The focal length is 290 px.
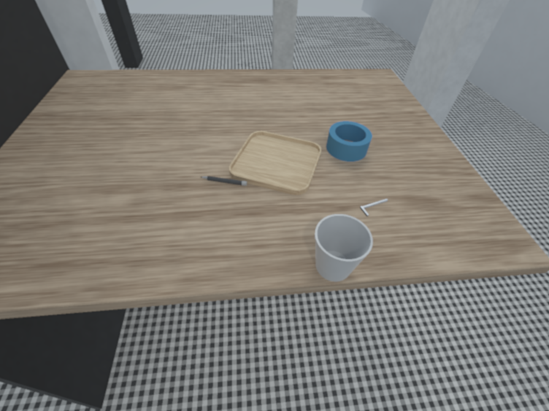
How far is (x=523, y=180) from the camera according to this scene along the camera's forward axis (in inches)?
78.43

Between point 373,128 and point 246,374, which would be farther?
point 246,374

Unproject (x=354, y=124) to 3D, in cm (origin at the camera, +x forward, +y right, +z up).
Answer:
(72.4, 20.3, 20.6)

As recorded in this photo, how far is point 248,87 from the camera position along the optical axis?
36.84 inches

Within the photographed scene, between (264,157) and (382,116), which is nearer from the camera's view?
(264,157)

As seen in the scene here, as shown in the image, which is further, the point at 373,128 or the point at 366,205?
the point at 373,128

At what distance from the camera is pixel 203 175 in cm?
65.2

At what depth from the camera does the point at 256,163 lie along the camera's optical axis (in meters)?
0.682

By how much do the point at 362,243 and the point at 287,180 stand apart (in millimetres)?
246

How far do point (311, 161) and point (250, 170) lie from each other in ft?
0.490

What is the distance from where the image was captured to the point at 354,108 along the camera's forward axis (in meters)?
0.873

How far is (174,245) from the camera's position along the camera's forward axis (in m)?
0.527

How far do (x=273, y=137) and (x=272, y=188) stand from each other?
190 millimetres

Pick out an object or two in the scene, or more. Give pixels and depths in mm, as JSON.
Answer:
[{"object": "cup", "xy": [342, 245], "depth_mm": 509}, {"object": "tray", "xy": [277, 162], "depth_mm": 686}, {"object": "pen", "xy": [225, 180], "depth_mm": 631}]

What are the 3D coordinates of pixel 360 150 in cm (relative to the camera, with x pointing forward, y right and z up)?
(68.0, 20.4, 13.2)

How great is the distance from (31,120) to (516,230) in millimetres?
1192

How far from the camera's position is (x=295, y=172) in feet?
2.183

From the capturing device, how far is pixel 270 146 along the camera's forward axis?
72.7 cm
